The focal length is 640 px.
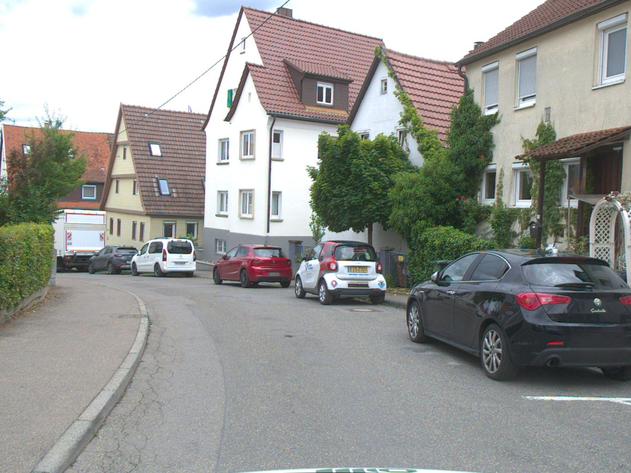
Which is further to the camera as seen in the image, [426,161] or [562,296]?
[426,161]

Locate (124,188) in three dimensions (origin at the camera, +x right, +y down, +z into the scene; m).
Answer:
(-13.15, -3.17, 44.30)

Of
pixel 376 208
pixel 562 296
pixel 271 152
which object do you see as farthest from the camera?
pixel 271 152

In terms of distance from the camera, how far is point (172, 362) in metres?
7.87

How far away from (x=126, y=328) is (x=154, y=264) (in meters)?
21.0

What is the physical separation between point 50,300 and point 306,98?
66.9 ft

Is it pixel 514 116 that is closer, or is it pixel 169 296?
pixel 514 116

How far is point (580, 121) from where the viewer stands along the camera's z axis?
1392 cm

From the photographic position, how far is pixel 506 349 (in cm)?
702

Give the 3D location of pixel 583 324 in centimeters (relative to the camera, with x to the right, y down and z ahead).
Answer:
(281, 88, 661)

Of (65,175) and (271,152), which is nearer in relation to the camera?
(65,175)

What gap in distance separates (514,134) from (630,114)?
4091 millimetres

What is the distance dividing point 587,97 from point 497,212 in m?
3.75

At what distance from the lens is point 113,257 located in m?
34.5

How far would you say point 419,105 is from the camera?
75.4 ft

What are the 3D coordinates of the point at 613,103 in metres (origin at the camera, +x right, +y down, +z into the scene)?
(6.14, -2.60, 12.94)

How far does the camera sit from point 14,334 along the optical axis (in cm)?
899

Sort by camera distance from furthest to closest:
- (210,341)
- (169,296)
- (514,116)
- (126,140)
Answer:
1. (126,140)
2. (169,296)
3. (514,116)
4. (210,341)

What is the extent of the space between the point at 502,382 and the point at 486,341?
0.54 metres

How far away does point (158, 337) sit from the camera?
9998 millimetres

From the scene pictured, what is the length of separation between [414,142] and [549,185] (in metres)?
8.65

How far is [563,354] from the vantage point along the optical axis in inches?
262

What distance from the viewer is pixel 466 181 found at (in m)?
18.1
